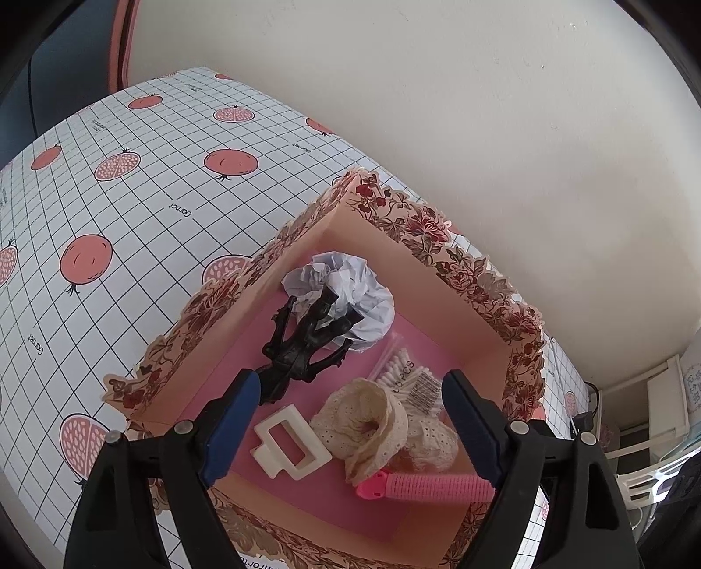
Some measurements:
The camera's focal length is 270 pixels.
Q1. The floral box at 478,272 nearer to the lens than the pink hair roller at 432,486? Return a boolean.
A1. False

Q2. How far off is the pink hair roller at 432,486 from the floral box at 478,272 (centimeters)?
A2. That's roughly 17.3 centimeters.

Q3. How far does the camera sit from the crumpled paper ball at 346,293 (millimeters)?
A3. Its depth is about 199 millimeters.

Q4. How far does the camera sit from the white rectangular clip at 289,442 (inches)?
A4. Roughly 7.0 inches from the viewpoint.

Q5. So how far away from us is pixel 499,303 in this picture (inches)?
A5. About 8.5 inches.

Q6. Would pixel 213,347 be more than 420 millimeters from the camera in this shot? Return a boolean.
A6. False

